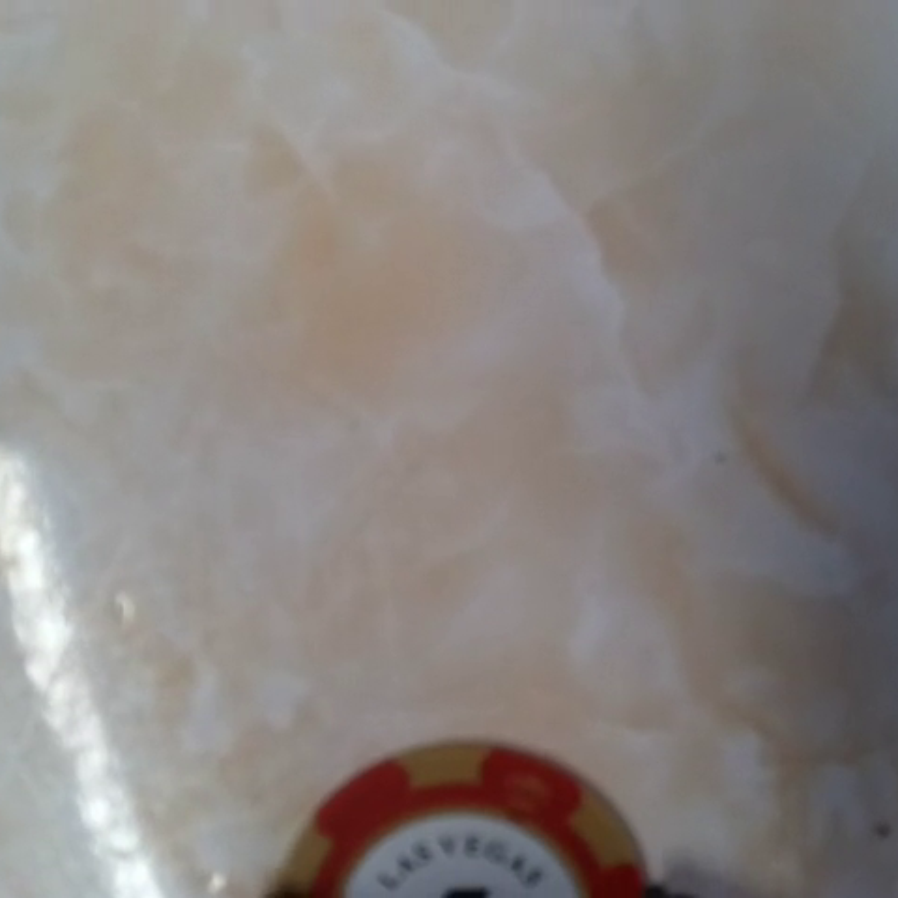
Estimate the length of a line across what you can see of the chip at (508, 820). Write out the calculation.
Real size ≈ 3.3 cm
Endpoints: (313, 820), (622, 820)
Size in the image = 622 − 313 = 309 px
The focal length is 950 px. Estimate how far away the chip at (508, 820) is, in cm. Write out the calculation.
Depth = focal length × real size ÷ size in the image = 950 × 3.3 ÷ 309 = 10.1 cm
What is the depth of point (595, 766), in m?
0.099
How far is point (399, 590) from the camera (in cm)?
10.0
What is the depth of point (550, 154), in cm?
10.6
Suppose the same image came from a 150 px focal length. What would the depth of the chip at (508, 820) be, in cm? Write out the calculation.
Depth = focal length × real size ÷ size in the image = 150 × 3.3 ÷ 309 = 1.6 cm
